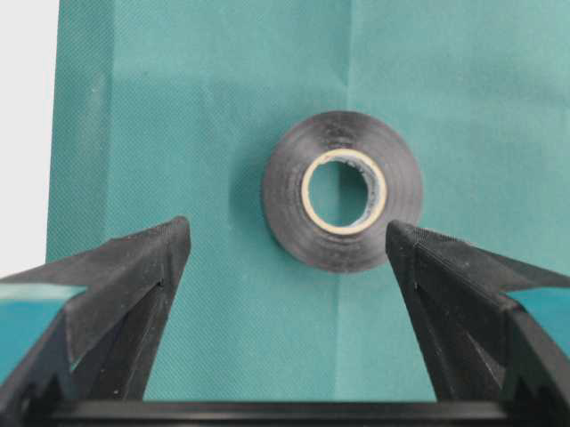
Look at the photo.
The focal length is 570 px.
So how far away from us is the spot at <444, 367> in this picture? about 5.0 in
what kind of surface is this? It's a green cloth with visible fold creases.
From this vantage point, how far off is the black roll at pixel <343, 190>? about 10.4 in
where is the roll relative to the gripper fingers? It's lying on the cloth, just beyond the gap between the two finger tips.
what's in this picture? A roll of dark tape with a pale core lies on creased green fabric, with the black gripper fingers reaching in from both lower corners.
